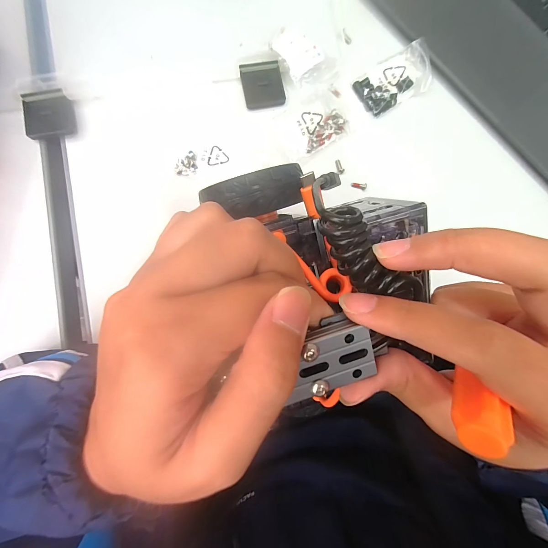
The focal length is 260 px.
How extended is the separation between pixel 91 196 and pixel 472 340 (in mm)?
292

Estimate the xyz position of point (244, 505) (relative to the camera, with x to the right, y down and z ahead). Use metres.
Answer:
(-0.026, 0.201, 0.228)

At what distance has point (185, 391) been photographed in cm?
7.3

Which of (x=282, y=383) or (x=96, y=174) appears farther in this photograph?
(x=96, y=174)

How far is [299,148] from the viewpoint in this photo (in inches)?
9.48

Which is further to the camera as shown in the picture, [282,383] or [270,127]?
[270,127]

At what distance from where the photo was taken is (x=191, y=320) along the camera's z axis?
0.075 m

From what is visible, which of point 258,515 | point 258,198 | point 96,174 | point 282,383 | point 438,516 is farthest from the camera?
point 96,174

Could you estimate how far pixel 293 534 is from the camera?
0.198m

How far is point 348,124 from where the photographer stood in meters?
0.252

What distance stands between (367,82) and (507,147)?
0.147 metres

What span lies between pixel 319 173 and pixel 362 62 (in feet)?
0.390

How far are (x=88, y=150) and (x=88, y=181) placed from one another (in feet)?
0.095

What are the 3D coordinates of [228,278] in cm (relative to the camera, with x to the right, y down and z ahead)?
(-1.5, 0.1, 8.5)

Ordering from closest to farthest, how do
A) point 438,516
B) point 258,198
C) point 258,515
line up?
point 258,198
point 438,516
point 258,515

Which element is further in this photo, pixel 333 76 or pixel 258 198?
pixel 333 76

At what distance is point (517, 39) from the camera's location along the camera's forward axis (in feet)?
0.834

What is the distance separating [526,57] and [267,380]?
0.388 m

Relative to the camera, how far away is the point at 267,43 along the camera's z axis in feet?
0.806

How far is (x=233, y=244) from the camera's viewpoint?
83 millimetres

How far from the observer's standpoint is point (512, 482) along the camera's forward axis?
0.490 ft

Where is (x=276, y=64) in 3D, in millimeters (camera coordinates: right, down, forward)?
(2, -196, 246)

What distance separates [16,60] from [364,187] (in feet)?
1.134
